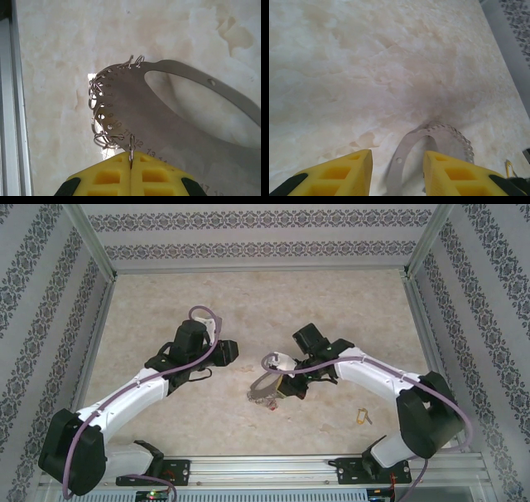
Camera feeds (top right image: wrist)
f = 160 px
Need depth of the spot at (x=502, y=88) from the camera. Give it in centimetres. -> 51.6 centimetres, roughly.
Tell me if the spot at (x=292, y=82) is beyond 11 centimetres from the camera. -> yes
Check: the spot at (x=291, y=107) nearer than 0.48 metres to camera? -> yes
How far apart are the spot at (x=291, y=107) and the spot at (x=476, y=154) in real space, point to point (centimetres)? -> My estimate is 36.6 centimetres.
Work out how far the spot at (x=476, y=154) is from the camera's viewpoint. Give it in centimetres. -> Roughly 35.5 centimetres from the viewpoint.
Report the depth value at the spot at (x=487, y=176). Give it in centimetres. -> 6.3 centimetres or so.
